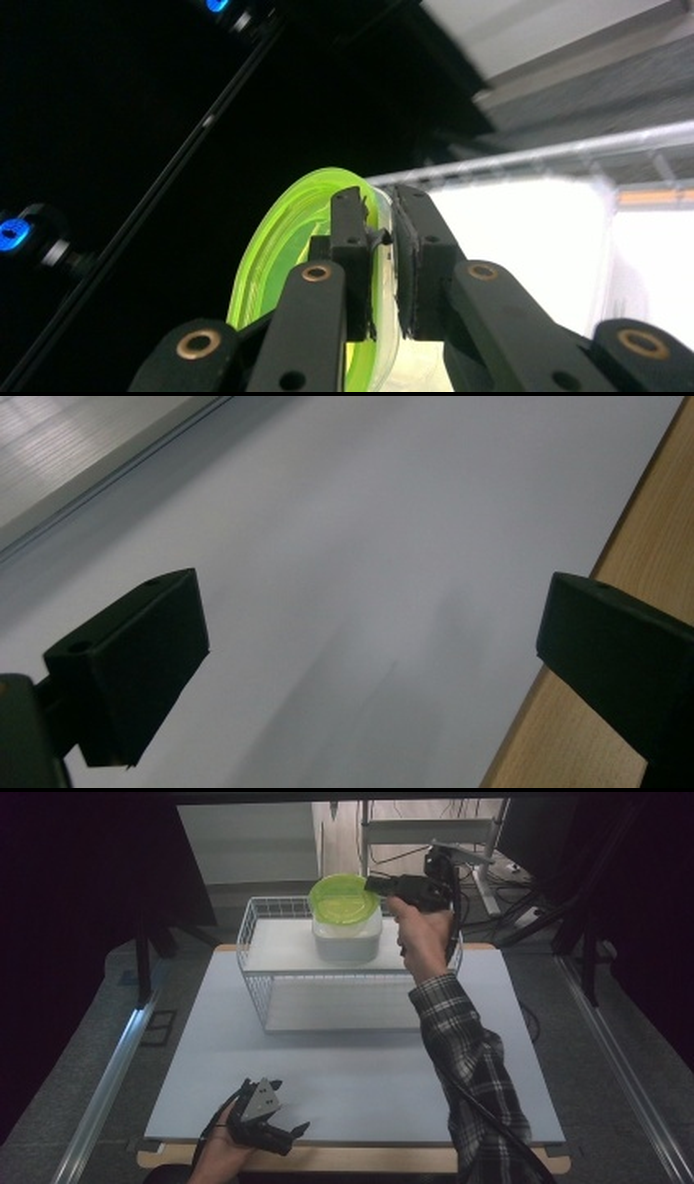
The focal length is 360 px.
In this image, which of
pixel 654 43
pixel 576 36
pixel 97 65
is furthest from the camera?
pixel 576 36

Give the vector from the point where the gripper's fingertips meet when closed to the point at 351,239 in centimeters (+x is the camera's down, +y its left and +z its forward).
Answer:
(0.3, 0.8, -3.1)

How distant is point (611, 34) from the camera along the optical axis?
1402mm

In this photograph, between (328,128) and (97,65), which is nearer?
(97,65)

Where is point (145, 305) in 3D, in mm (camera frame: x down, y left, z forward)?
(302, 557, 978)

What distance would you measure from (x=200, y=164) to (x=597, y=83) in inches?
55.33

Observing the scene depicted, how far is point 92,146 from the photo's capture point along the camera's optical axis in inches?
37.72

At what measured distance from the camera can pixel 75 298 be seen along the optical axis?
889mm

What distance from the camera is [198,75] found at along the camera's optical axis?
3.639 feet

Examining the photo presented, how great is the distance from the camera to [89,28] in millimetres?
964

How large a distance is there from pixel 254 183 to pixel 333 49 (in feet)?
1.857

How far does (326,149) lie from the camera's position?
1.309 meters

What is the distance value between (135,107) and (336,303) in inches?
45.83

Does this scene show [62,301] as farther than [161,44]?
No

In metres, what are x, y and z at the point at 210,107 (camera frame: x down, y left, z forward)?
(-0.280, 0.428, 1.117)

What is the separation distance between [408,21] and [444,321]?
1.218 m

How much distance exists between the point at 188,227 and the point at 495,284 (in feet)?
3.635

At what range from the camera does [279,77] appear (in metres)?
1.208

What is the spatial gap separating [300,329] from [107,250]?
3.553 ft

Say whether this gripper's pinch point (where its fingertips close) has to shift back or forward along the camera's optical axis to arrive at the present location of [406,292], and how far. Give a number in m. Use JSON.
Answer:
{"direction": "back", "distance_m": 0.029}

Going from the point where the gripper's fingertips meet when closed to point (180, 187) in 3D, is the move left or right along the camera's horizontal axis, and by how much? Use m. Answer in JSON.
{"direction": "left", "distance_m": 0.497}

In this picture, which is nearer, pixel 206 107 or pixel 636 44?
pixel 206 107

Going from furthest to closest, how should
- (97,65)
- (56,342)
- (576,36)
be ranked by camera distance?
(576,36) → (97,65) → (56,342)

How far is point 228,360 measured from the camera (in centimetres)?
5.3

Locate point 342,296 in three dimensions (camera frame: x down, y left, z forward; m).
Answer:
(0.018, 0.001, 0.065)

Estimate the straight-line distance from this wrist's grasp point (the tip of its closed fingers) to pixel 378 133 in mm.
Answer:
1339

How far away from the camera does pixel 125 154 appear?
3.272 feet
